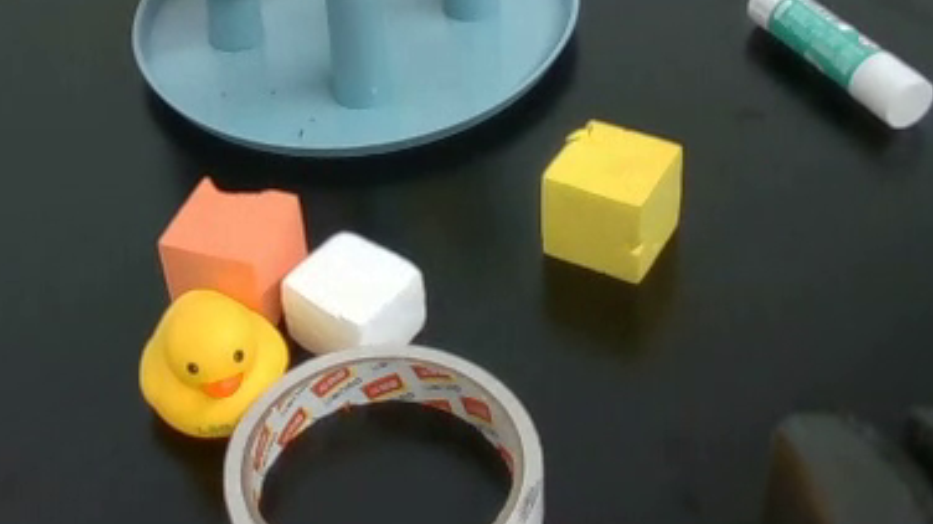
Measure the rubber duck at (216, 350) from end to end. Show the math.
Physical size ≈ 4.4 cm
Endpoints: (159, 416), (251, 311)
Apparent size = √((251 - 159)² + (416 - 311)²) = 140 px
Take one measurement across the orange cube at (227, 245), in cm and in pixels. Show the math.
Physical size ≈ 4.7 cm
Endpoints: (164, 231), (299, 262)
Apparent size = √((299 - 164)² + (262 - 231)²) = 139 px
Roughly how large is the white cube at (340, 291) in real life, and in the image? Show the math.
Physical size ≈ 4.5 cm
Endpoints: (284, 298), (422, 282)
Apparent size = √((422 - 284)² + (298 - 282)²) = 139 px
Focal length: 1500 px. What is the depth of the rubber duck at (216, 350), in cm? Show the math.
Depth = focal length × physical size / apparent size = 1500 × 4.4 / 140 = 47.1 cm
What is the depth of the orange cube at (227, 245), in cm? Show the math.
Depth = focal length × physical size / apparent size = 1500 × 4.7 / 139 = 50.7 cm
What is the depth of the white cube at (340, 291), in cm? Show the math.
Depth = focal length × physical size / apparent size = 1500 × 4.5 / 139 = 48.6 cm
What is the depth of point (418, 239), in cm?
54.7
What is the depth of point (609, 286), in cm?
51.6
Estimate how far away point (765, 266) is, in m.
0.52
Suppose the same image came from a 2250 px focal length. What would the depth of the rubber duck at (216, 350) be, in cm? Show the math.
Depth = focal length × physical size / apparent size = 2250 × 4.4 / 140 = 70.7 cm
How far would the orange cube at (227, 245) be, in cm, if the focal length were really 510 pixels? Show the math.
Depth = focal length × physical size / apparent size = 510 × 4.7 / 139 = 17.2 cm
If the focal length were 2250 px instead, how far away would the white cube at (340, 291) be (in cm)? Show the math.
Depth = focal length × physical size / apparent size = 2250 × 4.5 / 139 = 72.8 cm
